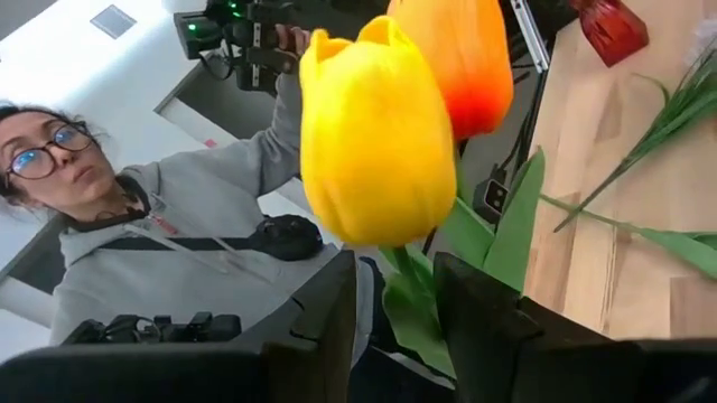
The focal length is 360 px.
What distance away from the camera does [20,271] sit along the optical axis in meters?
2.51

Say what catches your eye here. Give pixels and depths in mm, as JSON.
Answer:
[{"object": "yellow tulip", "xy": [375, 133], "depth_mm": 81}, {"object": "person", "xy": [134, 224], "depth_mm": 609}]

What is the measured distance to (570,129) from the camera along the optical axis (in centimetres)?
49.9

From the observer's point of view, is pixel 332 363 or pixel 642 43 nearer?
pixel 332 363

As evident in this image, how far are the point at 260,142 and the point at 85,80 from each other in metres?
3.05

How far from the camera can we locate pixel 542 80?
638 millimetres

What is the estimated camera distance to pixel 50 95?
2724 millimetres

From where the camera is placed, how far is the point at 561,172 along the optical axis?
1.527ft

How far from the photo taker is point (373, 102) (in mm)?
80

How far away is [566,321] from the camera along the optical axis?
64 millimetres

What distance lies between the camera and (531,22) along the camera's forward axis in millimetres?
657

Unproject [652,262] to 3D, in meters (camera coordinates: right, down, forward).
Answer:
(0.248, 0.053, 0.312)

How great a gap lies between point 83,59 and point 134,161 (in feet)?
3.03

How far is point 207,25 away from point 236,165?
25.6 cm

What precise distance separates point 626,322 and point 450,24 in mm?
321

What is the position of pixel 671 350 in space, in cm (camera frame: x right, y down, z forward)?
(3.0, 1.5, 3.5)

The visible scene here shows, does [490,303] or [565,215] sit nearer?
[490,303]

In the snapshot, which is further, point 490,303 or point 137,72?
point 137,72
